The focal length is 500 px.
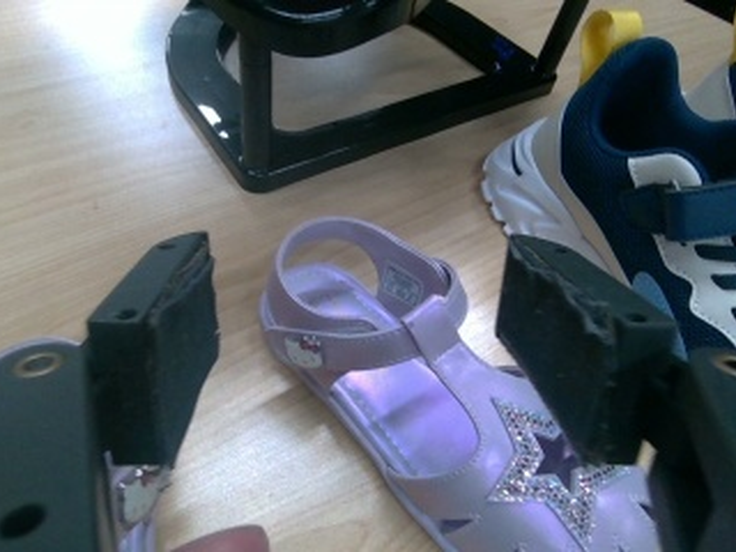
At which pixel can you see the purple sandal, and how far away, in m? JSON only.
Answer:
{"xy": [403, 392], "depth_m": 0.212}

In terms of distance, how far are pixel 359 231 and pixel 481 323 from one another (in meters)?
0.086

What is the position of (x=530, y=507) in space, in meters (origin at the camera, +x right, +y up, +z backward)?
(0.052, -0.075, -0.165)

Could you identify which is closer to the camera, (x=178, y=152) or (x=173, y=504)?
(x=173, y=504)

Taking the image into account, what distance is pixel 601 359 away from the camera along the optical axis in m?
0.079

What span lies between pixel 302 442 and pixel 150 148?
205 mm

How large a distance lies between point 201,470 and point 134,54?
1.020 feet

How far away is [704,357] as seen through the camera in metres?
0.075

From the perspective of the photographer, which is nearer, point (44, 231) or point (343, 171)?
point (44, 231)

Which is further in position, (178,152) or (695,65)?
(695,65)

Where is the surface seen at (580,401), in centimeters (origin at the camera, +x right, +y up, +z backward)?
(3.5, -2.1, -8.5)

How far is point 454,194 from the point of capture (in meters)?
0.313

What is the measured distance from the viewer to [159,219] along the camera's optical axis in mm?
265

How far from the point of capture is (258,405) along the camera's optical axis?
0.212m

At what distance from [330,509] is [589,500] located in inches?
3.62

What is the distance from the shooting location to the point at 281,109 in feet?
1.116

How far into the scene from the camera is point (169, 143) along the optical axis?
303 millimetres

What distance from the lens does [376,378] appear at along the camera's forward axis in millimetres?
213
